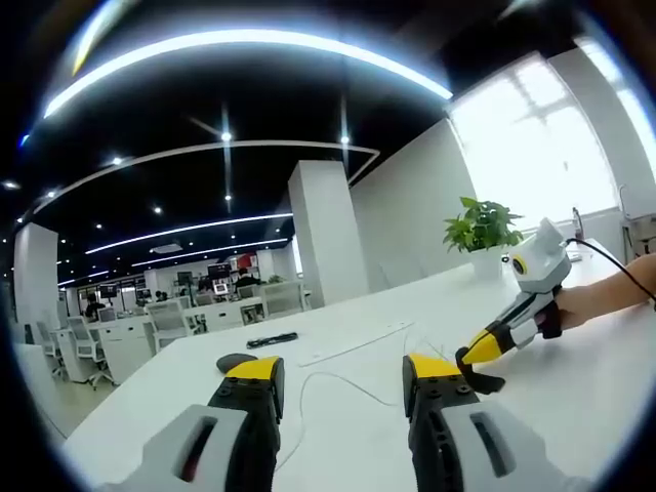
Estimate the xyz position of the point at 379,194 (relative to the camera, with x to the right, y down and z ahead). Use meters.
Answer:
(0.619, -0.944, 3.091)

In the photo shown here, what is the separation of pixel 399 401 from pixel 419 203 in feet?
8.528

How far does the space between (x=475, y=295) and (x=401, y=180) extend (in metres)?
2.488

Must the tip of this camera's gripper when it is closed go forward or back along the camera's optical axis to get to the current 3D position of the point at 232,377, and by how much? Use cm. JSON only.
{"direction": "back", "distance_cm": 4.4}

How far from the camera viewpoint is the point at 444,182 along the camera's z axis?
211.4 centimetres

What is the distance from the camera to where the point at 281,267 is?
4398mm

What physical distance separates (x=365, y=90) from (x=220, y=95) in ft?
4.784

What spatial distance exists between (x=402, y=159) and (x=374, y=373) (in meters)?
2.873

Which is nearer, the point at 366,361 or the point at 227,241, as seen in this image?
the point at 366,361

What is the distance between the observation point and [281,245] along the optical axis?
4583 mm

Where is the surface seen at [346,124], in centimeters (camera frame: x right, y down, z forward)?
(10.4, -158.6, 223.0)

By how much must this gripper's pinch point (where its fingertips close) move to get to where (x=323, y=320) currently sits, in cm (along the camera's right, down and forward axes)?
(-4.4, 14.7, 53.6)

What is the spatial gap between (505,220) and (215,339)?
1.115m

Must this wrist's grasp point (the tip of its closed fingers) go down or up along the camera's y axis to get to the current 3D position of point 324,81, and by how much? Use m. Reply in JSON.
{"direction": "up", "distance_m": 1.737}

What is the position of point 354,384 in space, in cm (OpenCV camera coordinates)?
(2.1, 17.1, 25.5)

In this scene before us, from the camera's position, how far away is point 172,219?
3517 mm

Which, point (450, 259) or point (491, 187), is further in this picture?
point (450, 259)

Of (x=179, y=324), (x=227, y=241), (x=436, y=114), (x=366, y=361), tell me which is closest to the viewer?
(x=366, y=361)

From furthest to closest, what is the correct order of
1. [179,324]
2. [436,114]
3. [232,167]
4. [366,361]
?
[232,167]
[436,114]
[179,324]
[366,361]

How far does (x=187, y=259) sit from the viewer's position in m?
4.196

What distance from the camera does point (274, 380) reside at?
86 millimetres

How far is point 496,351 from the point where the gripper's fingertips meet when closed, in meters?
0.184

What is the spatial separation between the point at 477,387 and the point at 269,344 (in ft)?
1.504

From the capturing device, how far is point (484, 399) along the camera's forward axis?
0.468 feet

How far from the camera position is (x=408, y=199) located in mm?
2625

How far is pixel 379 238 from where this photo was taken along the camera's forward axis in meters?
3.229
